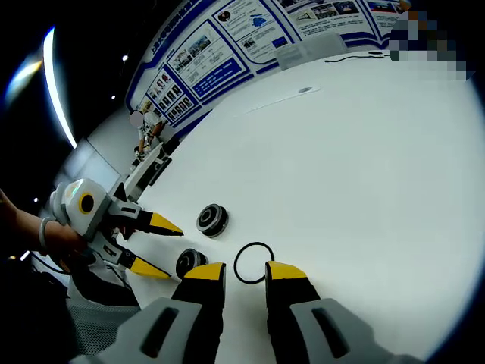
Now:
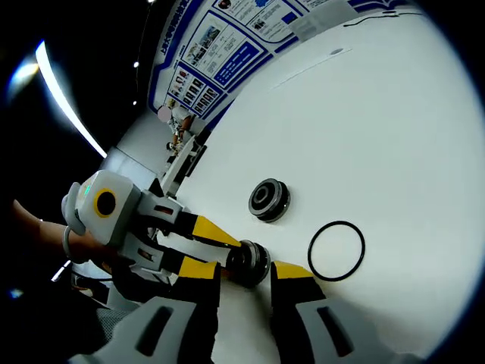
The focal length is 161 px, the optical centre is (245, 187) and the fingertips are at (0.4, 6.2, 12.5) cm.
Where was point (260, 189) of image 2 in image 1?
[206, 212]
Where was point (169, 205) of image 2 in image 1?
[132, 206]
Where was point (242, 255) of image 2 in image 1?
[187, 259]
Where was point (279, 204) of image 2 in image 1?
[218, 224]
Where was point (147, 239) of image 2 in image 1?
[111, 238]
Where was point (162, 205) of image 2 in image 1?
[127, 207]
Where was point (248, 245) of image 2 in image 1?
[193, 252]
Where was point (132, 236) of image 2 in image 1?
[100, 234]
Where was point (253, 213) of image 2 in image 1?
[199, 229]
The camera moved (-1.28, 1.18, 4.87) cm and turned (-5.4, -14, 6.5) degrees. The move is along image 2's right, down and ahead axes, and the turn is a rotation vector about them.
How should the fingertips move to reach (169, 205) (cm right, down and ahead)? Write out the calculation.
Match in image 1: (132, 206)
Lens distortion: too large to triangulate
Depth ≈ 15.4 cm
Right of the camera ≈ -8.0 cm
Down from the camera ≈ 1.8 cm
Offset = (right, down, depth) − fingertips = (-8.0, 1.8, 15.4) − (0.4, 6.2, 12.5) = (-8.4, -4.4, 2.9) cm
Would the fingertips close on that exact spot? no
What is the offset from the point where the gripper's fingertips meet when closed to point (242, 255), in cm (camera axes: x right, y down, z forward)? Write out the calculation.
Match in image 1: (187, 259)
Lens distortion: too large to triangulate
Depth ≈ 13.1 cm
Right of the camera ≈ -0.3 cm
Down from the camera ≈ 5.9 cm
Offset = (right, down, depth) − fingertips = (-0.3, 5.9, 13.1) − (0.4, 6.2, 12.5) = (-0.7, -0.3, 0.6) cm
Would the fingertips close on that exact spot? maybe
